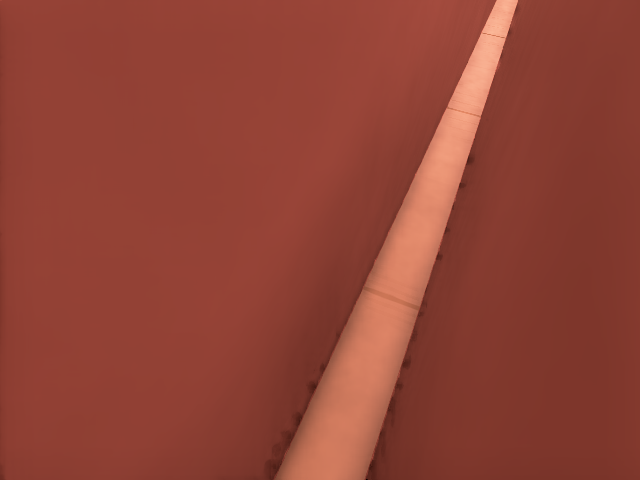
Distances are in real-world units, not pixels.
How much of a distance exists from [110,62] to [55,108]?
0.063 feet

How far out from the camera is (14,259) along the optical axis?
0.101 meters

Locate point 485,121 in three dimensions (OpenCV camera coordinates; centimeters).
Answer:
(36.3, -26.0, 95.5)

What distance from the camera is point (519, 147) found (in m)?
0.266

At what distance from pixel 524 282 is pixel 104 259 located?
0.131m

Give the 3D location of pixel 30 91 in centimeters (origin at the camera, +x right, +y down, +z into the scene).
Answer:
(-6.1, -3.1, 9.1)

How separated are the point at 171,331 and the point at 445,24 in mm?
702

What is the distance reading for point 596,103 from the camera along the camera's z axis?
13.2 cm

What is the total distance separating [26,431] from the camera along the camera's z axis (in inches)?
4.88

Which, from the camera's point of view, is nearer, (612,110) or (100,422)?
(612,110)

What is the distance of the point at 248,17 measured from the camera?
15.9cm

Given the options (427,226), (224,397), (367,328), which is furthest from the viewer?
(427,226)

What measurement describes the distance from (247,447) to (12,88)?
37.5 cm

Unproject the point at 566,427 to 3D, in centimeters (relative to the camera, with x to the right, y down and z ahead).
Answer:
(4.4, 3.3, 7.7)

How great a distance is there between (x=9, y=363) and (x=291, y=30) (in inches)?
6.50

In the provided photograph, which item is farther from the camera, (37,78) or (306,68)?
(306,68)

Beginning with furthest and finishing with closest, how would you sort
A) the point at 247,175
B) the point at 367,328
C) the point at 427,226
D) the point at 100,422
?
the point at 427,226 → the point at 367,328 → the point at 247,175 → the point at 100,422

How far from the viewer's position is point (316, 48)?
23.0 cm

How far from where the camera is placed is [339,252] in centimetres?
49.8

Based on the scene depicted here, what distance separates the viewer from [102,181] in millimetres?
119

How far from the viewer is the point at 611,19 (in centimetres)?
15.1

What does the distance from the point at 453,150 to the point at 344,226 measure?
3.081 feet
